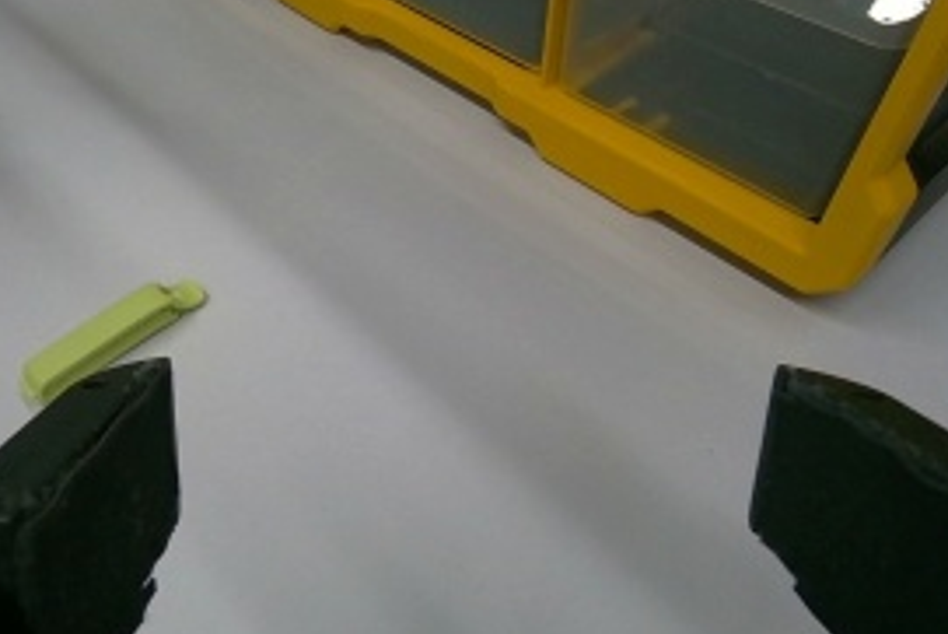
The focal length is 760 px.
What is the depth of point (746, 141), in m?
0.254
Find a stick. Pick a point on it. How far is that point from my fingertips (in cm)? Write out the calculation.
Where the fingertips would meet: at (450, 387), depth ≈ 11.2 cm
Stick: at (110, 341), depth ≈ 25.5 cm
Forward = object depth - fingertip depth = 25.5 - 11.2 = 14.3 cm
Right of the fingertips ≈ -10.3 cm
Down from the fingertips ≈ -0.7 cm
Distance = √(forward² + right² + down²) = √(14.3² + (-10.3)² + (-0.7)²) = 17.6 cm
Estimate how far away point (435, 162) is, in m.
0.318
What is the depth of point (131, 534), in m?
0.083
